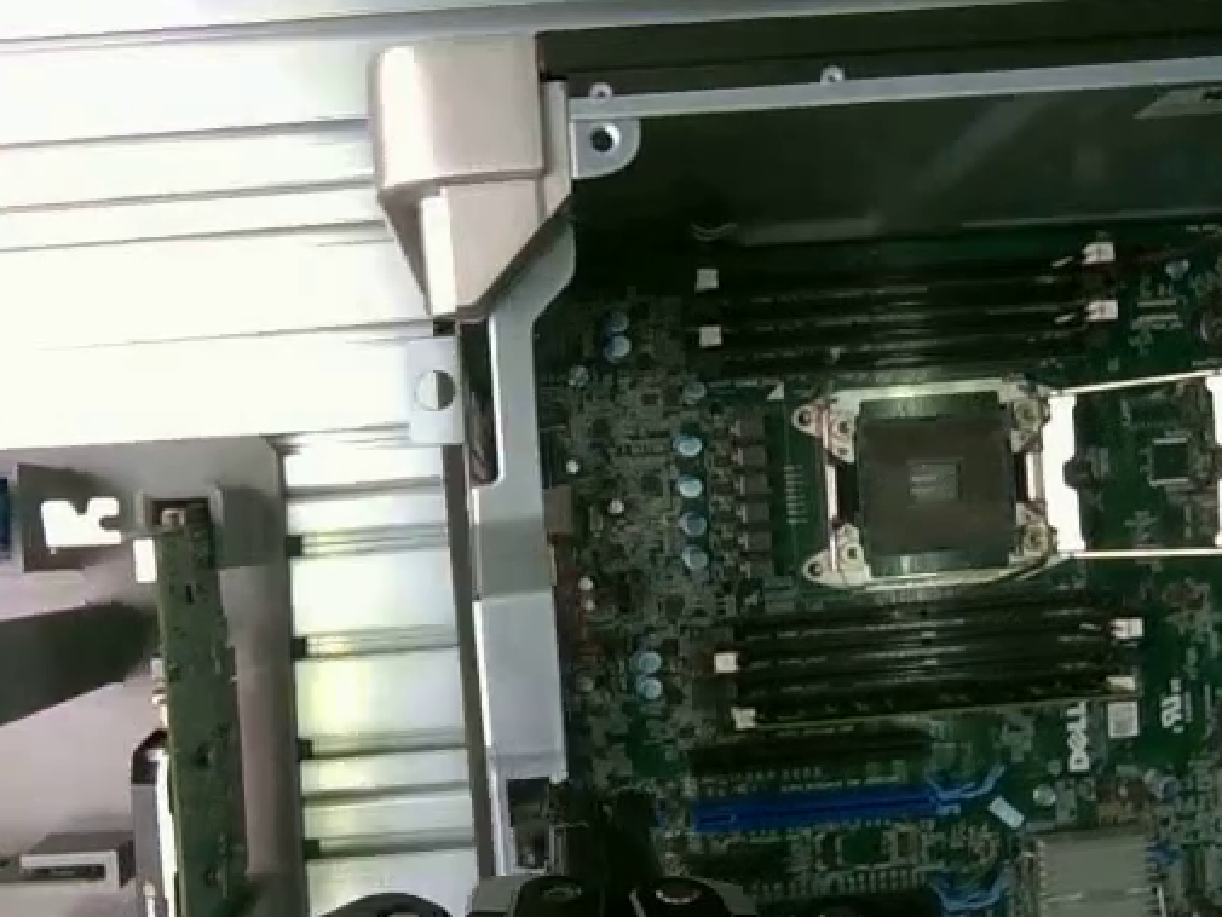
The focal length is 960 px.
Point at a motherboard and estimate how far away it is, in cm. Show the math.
Pixel: (927, 533)
Edges: (930, 240), (930, 906)
Size in pixels = 906 - 240 = 666 px
Actual size ≈ 25.0 cm
Depth = focal length × actual size / size in pixels = 960 × 25.0 / 666 = 36.0 cm
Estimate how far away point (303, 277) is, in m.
0.366
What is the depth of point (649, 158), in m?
0.227
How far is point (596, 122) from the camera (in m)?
0.204
